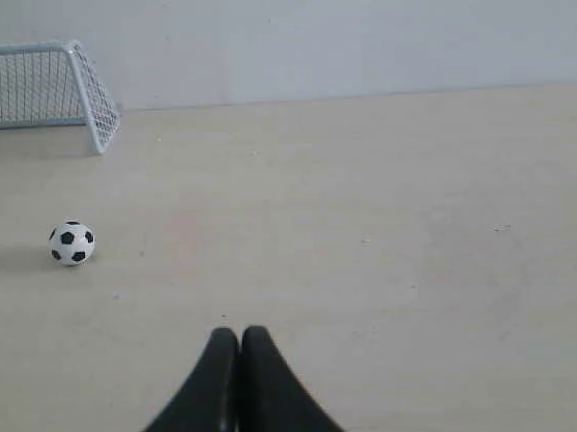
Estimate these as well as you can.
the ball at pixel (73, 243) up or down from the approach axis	Down
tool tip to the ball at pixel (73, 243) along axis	27.4 centimeters
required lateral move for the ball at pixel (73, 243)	Left
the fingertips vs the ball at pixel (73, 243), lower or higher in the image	Lower
